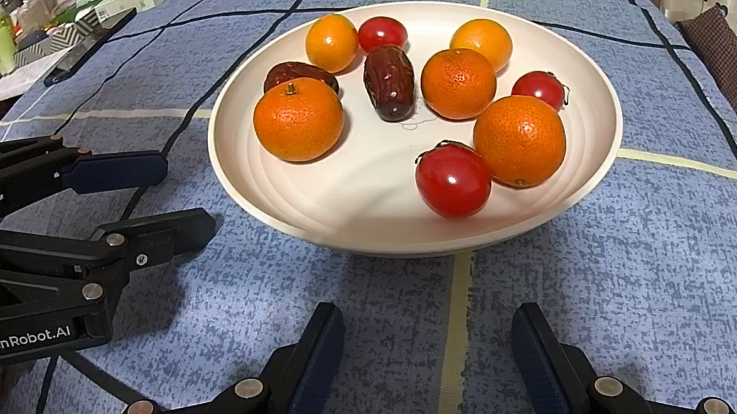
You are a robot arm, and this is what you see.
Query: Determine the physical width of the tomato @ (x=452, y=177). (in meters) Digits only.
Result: 0.025
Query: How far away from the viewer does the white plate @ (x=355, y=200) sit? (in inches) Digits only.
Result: 6.1
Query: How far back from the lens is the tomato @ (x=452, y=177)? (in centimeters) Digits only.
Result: 13.4
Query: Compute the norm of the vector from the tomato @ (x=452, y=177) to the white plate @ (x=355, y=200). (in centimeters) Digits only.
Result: 4.3
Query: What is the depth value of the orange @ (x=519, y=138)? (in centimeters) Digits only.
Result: 13.2
